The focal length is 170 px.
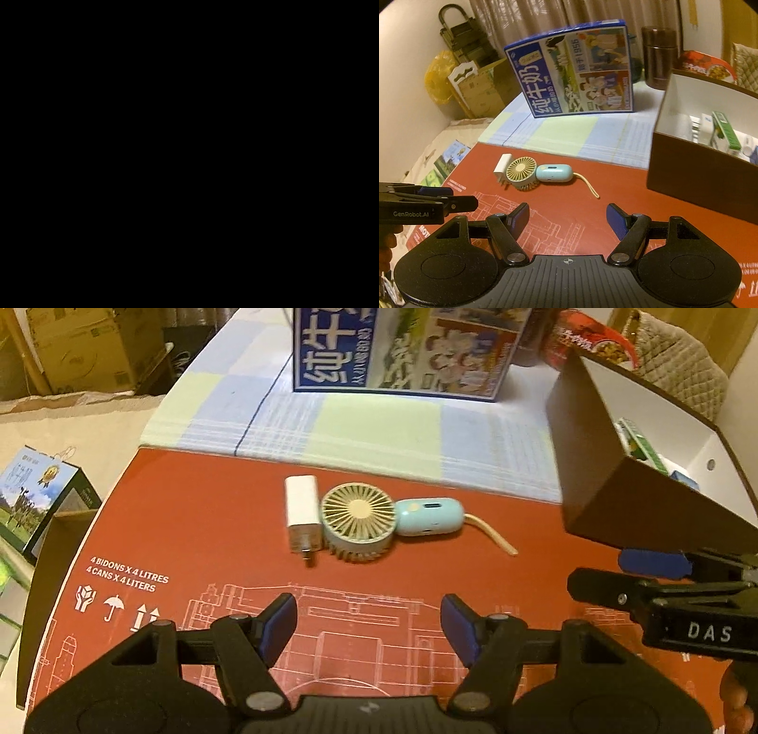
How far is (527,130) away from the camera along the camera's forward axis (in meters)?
0.465

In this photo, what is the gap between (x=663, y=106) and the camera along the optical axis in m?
0.232

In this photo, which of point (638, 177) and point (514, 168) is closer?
point (638, 177)

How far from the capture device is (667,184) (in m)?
0.235

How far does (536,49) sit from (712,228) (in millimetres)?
472

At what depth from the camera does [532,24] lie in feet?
3.953

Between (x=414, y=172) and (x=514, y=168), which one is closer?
(x=514, y=168)

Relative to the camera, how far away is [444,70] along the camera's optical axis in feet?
3.476

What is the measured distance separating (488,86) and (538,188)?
104.1cm

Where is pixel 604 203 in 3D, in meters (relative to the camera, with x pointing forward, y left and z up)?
(0.277, -0.060, -0.063)

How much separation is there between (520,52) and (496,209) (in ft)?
1.129

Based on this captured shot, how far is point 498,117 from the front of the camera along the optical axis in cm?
56.9

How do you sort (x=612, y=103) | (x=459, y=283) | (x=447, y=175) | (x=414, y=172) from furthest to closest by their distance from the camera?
(x=414, y=172) > (x=447, y=175) > (x=612, y=103) > (x=459, y=283)

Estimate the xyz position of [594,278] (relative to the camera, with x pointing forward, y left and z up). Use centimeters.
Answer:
(4.8, -0.9, -3.6)

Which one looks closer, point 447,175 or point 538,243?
point 538,243

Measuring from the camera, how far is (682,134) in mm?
320

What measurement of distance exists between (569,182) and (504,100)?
1049 mm

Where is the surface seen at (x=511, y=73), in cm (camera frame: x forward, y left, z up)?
(115.3, 41.5, 67.5)

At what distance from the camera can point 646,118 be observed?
0.383 m

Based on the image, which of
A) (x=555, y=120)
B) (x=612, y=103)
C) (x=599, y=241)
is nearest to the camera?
(x=599, y=241)

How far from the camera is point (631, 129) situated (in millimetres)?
372

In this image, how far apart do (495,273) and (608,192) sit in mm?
260

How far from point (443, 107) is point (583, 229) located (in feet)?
5.765
